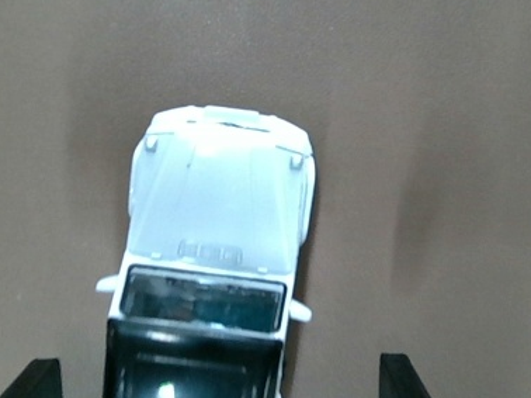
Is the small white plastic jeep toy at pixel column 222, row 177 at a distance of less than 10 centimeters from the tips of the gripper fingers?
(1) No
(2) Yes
2
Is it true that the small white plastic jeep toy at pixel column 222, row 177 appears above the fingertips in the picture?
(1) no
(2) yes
2
